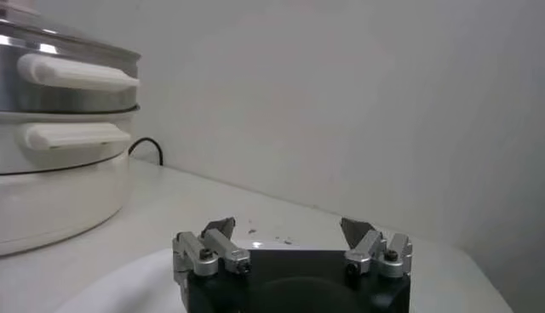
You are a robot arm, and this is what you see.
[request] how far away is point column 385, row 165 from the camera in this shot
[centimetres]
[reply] Around 49.2 centimetres.
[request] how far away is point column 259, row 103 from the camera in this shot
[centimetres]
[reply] Around 54.1 centimetres.
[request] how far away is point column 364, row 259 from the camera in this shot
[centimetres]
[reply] Around 15.2 centimetres.
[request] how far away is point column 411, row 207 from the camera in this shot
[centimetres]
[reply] Around 49.1 centimetres.
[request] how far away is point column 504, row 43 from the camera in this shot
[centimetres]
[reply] Around 40.9 centimetres.
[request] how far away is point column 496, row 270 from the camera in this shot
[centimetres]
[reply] Around 47.0 centimetres.
